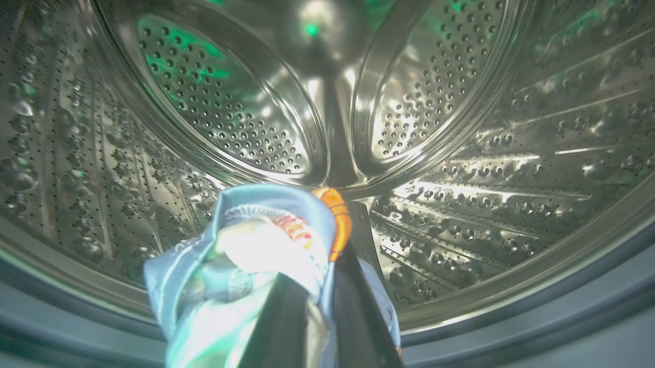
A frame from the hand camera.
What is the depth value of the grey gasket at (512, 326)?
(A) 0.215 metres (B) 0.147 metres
B
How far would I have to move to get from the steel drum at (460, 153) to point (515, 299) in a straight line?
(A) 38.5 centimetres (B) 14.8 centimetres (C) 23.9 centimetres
C
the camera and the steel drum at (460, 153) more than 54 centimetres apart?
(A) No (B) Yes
A
